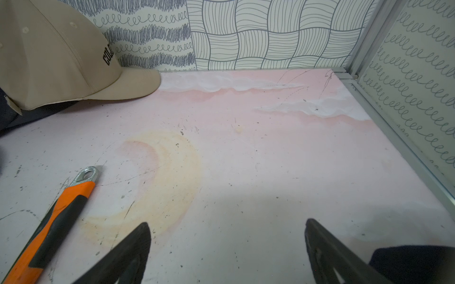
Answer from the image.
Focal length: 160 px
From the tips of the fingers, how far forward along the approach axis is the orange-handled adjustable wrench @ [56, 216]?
Roughly 4.8 cm.
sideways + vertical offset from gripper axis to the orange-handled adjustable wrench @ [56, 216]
Shift 17.2 cm to the left and 5.1 cm down.
